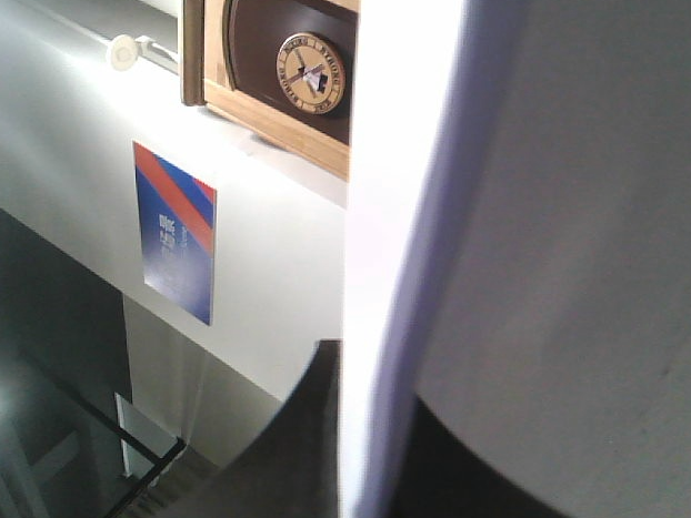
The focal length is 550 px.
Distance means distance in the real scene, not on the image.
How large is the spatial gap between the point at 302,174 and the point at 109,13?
82.9cm

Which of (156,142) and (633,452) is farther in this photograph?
(156,142)

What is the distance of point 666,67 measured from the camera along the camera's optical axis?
290 mm

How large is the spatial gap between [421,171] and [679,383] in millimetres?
364

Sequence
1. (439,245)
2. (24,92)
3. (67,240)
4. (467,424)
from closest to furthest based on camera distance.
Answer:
(439,245) → (467,424) → (24,92) → (67,240)

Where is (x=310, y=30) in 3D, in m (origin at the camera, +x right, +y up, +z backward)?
(-0.067, 0.443, -1.051)

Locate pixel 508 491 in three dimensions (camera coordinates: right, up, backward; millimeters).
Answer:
(19, -28, -67)

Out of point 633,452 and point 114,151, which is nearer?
point 633,452

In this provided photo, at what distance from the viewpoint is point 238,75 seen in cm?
120.2

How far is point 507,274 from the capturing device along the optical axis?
1.116 ft

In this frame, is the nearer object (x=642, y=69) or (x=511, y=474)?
(x=642, y=69)

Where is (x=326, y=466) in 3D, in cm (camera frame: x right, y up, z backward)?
(-0.3, -2.7, -7.3)

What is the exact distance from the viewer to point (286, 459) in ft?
0.24

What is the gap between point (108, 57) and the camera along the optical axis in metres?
1.30

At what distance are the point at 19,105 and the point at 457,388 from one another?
1.83m

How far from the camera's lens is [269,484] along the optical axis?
6.7 cm

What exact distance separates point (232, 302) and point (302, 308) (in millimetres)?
278

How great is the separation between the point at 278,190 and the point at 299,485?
4.176ft

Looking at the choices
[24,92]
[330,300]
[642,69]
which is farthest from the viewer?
[24,92]

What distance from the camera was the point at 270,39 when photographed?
1.11 m

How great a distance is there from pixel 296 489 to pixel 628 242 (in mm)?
316

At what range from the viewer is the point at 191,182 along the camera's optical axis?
1471 millimetres

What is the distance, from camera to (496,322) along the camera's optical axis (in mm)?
357
